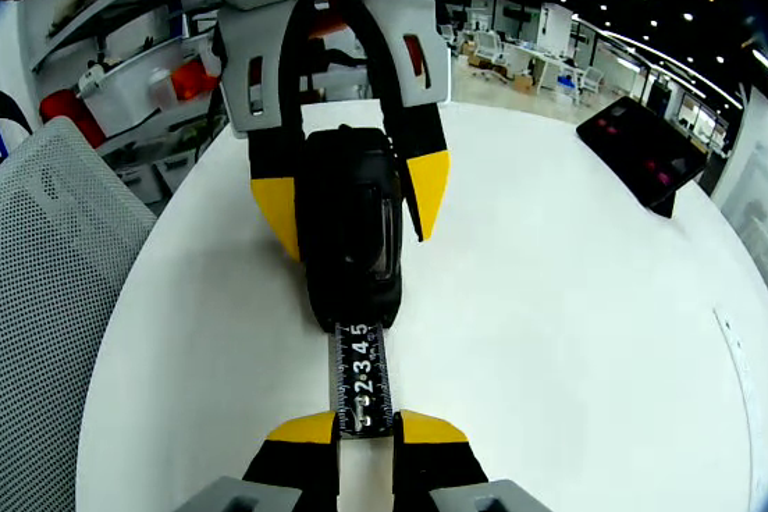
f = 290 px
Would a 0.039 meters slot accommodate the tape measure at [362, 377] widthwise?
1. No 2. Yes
2.

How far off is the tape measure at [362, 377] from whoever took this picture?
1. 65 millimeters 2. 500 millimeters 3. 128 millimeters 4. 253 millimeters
3.

